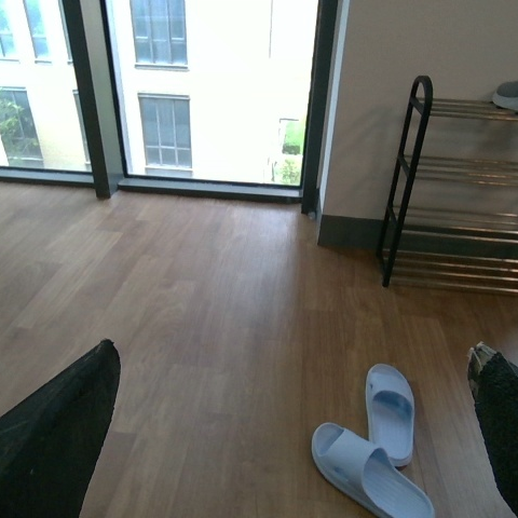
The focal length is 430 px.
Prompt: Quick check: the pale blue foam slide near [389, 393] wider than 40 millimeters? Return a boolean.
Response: True

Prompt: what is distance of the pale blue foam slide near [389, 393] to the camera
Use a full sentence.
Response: The distance between the lens and the pale blue foam slide near [389, 393] is 0.815 meters.

